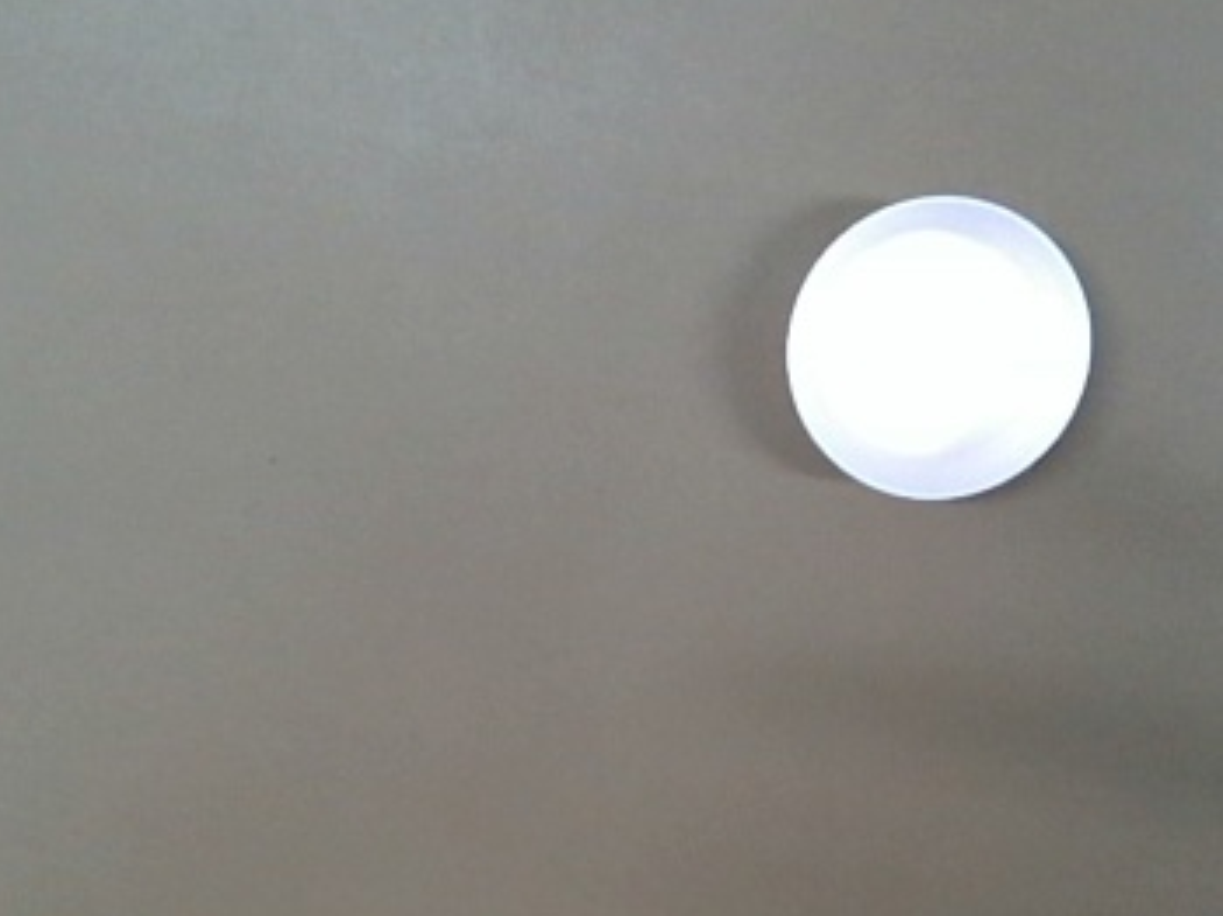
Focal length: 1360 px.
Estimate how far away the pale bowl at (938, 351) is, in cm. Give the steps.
Actual span ≈ 12.4 cm
Opposite edges: (938, 197), (938, 501)
Span in the image = 501 - 197 = 304 px
Depth = focal length * actual span / span in the image = 1360 * 12.4 / 304 = 55.5 cm
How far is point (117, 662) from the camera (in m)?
0.658
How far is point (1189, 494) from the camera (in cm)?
59.0
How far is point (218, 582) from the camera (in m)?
0.642
